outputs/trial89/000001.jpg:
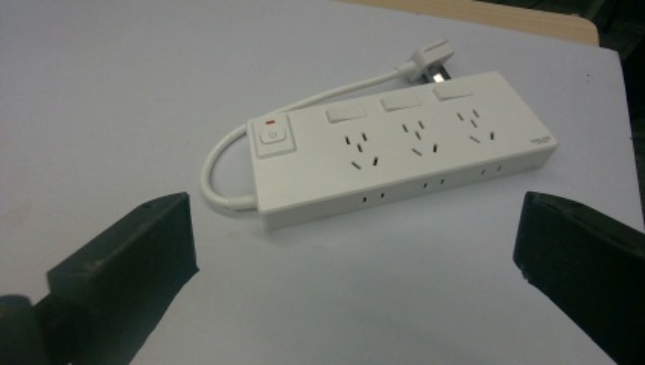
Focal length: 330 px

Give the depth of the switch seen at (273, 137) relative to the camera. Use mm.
241

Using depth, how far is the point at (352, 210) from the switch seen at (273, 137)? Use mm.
78

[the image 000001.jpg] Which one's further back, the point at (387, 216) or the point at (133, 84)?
point at (133, 84)

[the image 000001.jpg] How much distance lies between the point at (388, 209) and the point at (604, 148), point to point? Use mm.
181

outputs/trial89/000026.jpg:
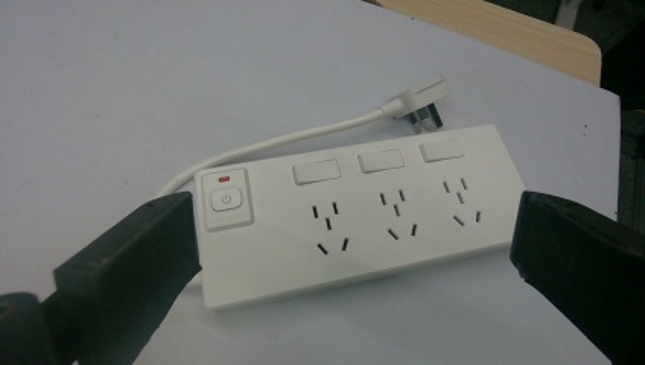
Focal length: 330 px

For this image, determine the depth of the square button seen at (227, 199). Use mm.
201

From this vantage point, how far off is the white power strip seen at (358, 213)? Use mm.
205

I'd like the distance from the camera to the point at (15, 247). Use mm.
208

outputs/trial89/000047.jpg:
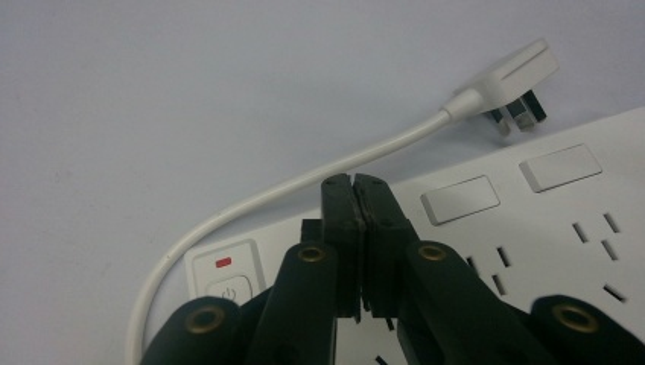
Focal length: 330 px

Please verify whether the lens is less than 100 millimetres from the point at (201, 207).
no

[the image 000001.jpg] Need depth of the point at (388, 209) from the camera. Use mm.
234

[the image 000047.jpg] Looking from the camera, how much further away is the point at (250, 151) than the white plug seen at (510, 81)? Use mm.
44

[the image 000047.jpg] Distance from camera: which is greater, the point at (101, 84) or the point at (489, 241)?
point at (101, 84)

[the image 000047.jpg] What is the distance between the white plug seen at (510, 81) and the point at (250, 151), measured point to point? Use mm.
132

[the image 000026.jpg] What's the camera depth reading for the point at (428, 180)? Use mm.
218

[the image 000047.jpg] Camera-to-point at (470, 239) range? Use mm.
132

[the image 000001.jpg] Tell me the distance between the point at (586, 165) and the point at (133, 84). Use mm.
405

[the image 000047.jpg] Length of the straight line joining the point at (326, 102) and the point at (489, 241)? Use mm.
112

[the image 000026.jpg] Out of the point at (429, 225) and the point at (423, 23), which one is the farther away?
point at (423, 23)

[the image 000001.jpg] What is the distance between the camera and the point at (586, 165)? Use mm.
248

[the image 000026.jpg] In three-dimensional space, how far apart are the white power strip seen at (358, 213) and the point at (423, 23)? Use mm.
216

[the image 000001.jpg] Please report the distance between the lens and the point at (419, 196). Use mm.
238

